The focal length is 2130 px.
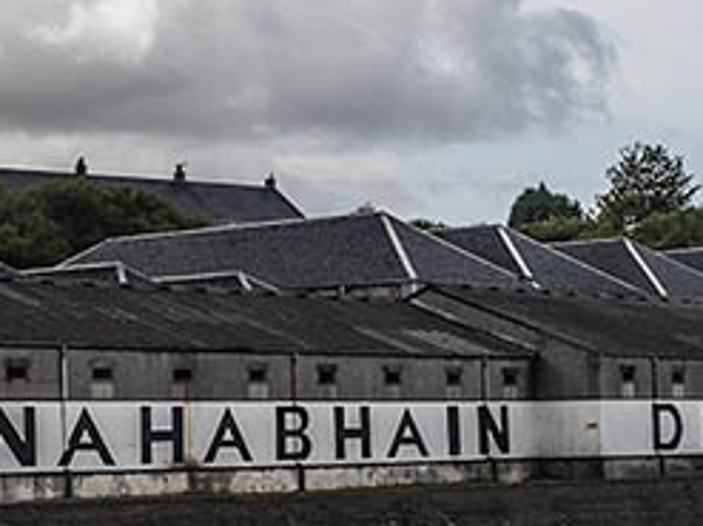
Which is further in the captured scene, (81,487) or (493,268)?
(493,268)

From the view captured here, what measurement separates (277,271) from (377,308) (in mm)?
14706

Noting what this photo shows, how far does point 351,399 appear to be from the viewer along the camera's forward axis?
55211 millimetres

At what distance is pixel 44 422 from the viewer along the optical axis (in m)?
47.1

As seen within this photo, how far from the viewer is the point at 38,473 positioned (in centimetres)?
4668

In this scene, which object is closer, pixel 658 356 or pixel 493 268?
pixel 658 356

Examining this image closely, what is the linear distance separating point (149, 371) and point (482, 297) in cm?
2012

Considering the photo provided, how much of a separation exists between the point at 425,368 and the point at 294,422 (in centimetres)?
567

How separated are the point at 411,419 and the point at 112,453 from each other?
1098 cm

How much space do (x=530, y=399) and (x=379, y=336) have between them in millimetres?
5659

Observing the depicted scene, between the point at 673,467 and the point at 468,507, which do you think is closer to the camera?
the point at 468,507

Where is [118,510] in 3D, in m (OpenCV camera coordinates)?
(-4.37, 4.64, 39.65)

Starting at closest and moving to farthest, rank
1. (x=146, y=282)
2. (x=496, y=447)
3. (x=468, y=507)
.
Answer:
(x=468, y=507), (x=496, y=447), (x=146, y=282)

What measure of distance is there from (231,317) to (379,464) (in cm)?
579

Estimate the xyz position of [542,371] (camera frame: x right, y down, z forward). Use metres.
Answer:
(5.52, 3.15, 62.35)

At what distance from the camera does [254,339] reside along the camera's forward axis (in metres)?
54.4

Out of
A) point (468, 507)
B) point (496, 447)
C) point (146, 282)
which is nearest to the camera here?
point (468, 507)

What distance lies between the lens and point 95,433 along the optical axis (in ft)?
159

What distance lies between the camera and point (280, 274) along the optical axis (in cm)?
7920

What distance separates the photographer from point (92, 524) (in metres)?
39.0

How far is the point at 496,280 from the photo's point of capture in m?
78.7

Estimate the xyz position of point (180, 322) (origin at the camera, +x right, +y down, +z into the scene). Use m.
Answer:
(-4.38, 1.53, 54.57)

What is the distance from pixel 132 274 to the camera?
7808 cm
